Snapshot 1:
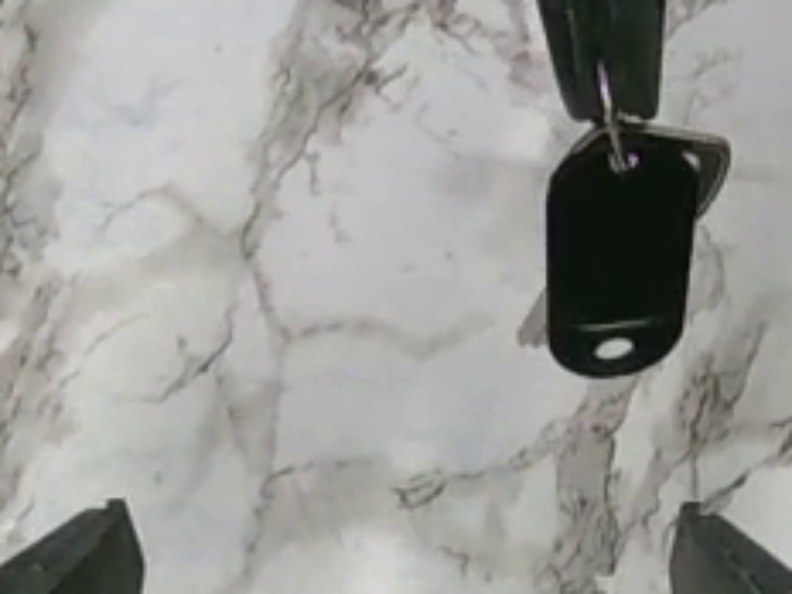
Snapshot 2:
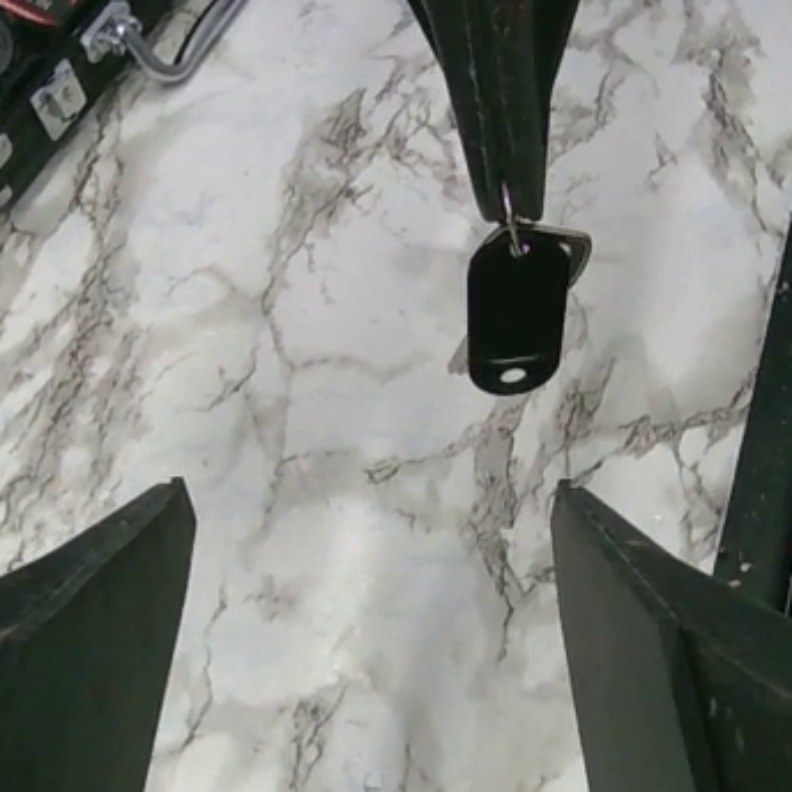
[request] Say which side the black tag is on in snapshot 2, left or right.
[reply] Right
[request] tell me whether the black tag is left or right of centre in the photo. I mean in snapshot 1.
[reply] Right
